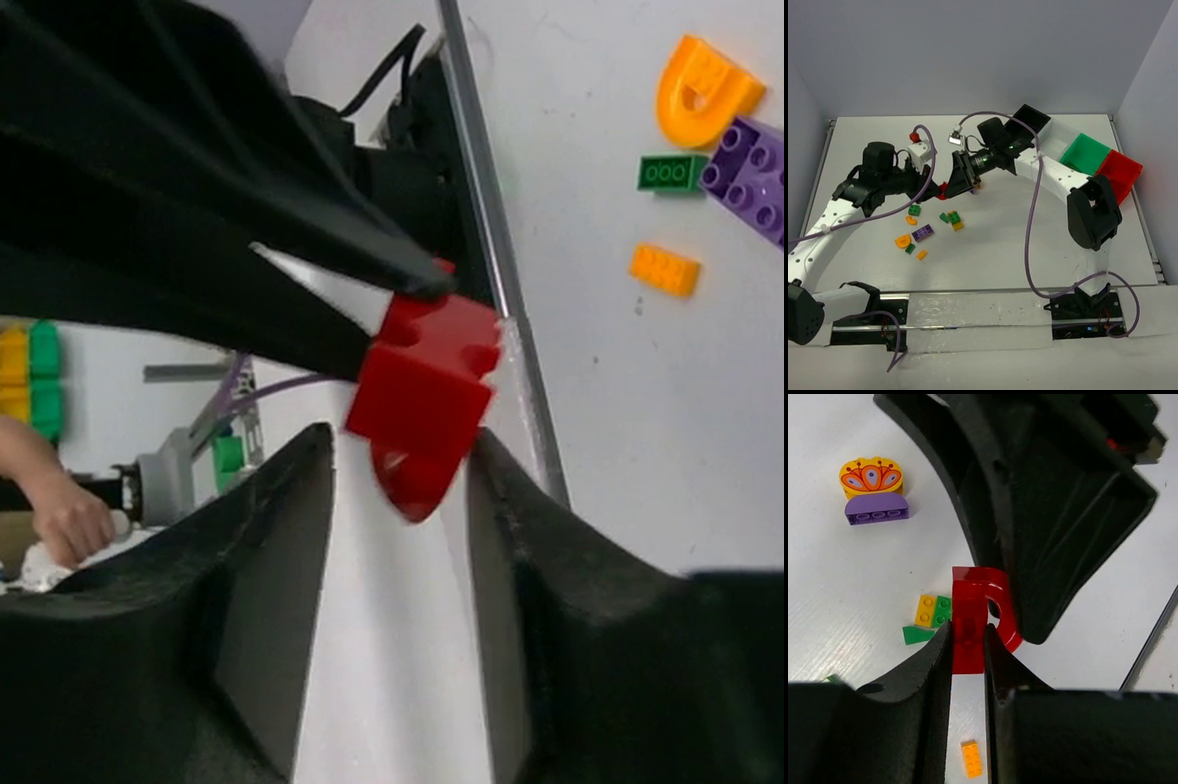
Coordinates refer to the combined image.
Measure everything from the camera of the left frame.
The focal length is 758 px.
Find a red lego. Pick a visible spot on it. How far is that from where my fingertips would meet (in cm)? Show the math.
Where the fingertips would meet: pixel (398, 439), depth ≈ 14.9 cm
Red lego: pixel (425, 380), depth ≈ 11.4 cm
Forward = object depth - fingertip depth = 11.4 - 14.9 = -3.5 cm
Right of the fingertips ≈ 0.5 cm
Down from the fingertips ≈ -1.3 cm
Total distance = √(forward² + right² + down²) = √((-3.5)² + 0.5² + (-1.3)²) = 3.8 cm
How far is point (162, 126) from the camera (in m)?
0.11
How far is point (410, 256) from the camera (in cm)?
13.3
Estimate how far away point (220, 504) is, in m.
0.10
